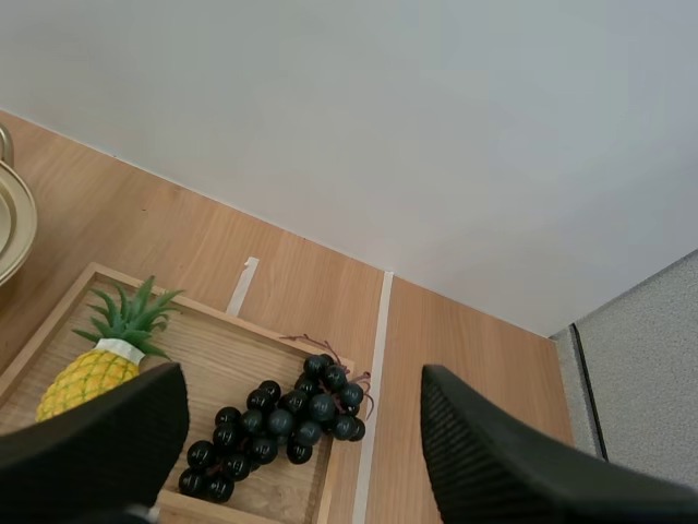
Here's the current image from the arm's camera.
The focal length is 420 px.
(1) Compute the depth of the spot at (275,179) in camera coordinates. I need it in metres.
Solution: 0.466 metres.
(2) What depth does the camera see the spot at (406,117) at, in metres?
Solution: 0.388 metres.
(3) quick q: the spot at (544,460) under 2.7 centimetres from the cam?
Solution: No.
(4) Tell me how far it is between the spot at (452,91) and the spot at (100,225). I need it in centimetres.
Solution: 36.3 centimetres.
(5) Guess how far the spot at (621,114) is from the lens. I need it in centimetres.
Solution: 35.7 centimetres.
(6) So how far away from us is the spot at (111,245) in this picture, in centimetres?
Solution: 41.7 centimetres.
